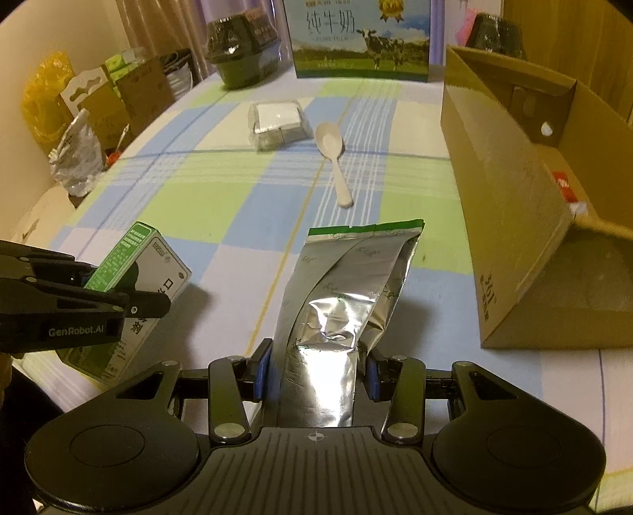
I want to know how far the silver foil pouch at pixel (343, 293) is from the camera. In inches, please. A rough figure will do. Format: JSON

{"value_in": 4}

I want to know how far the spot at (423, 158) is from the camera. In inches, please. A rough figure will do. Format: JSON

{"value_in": 13}

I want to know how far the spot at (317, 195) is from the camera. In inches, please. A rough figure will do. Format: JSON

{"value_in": 12}

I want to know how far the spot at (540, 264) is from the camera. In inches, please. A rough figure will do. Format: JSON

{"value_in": 4}

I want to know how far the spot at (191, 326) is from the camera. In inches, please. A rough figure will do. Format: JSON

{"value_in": 9}

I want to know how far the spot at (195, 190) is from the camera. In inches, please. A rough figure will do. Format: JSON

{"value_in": 14}

